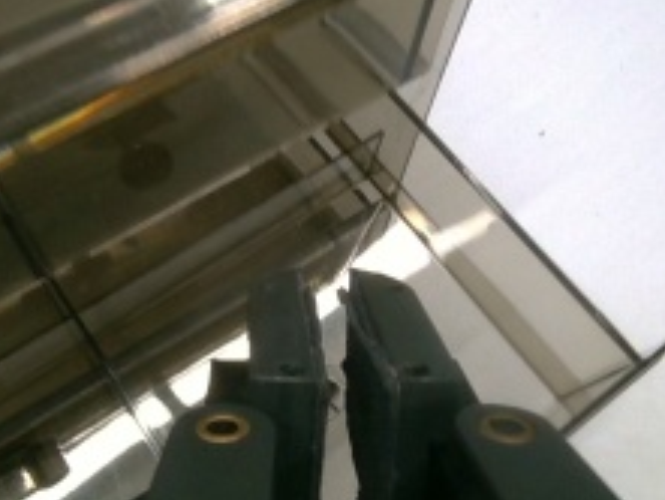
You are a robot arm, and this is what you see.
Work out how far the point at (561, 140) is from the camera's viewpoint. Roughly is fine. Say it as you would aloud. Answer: Twenty-two centimetres
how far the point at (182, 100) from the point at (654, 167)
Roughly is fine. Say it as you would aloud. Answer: Eighteen centimetres
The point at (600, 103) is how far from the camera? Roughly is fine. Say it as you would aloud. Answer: Twenty-three centimetres
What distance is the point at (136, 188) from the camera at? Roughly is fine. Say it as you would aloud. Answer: Ten centimetres
